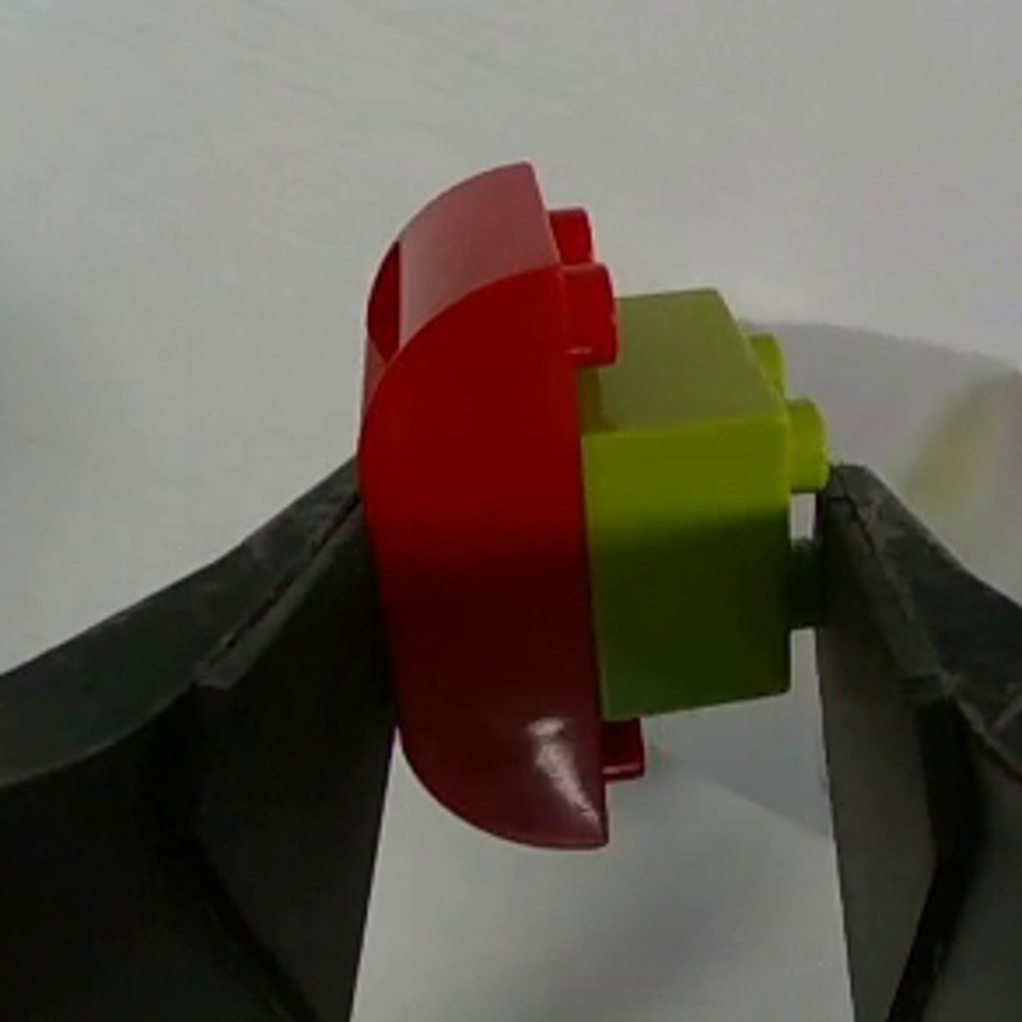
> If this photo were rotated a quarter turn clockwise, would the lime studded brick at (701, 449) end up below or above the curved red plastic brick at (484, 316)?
below
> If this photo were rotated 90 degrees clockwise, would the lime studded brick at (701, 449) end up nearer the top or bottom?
bottom
